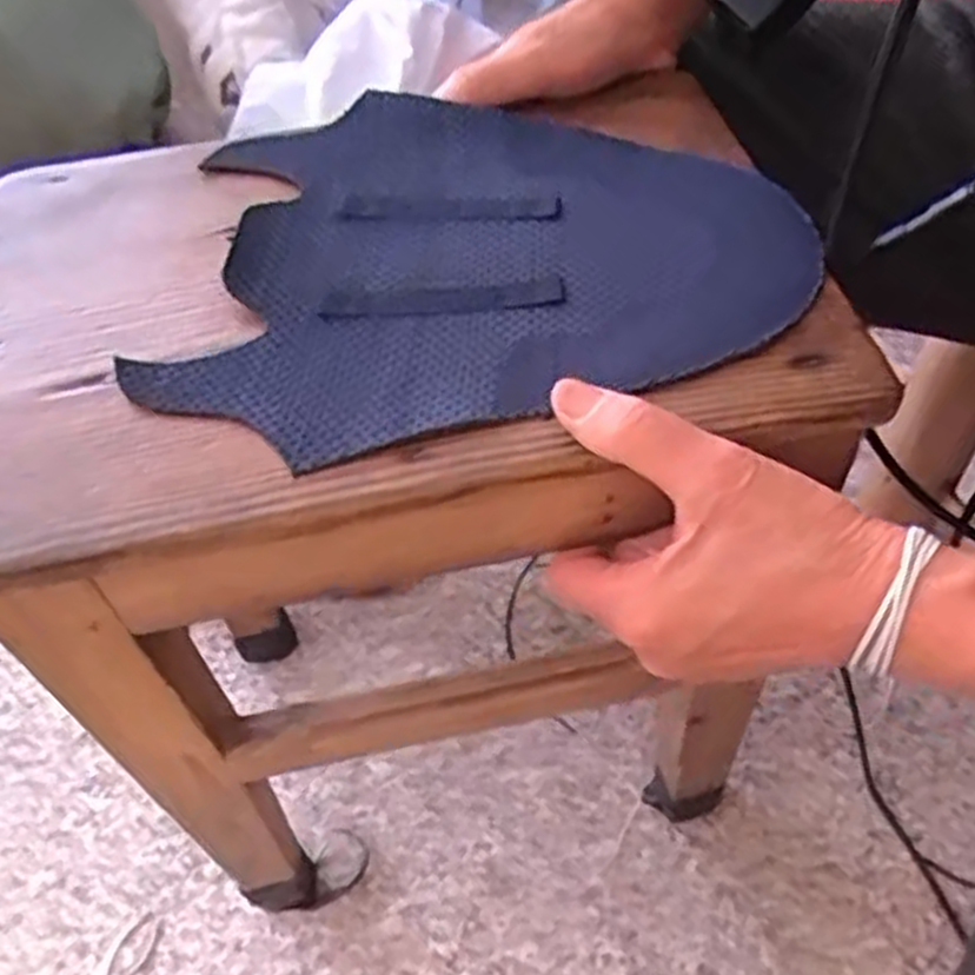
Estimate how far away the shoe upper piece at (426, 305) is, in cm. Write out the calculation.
Edge pixels: (117, 383), (803, 211)
Real size ≈ 28.4 cm
Size in pixels = √((803 - 117)² + (383 - 211)²) = 707 px
Focal length ≈ 920 px
Depth = focal length · real size / size in pixels = 920 · 28.4 / 707 = 37.0 cm
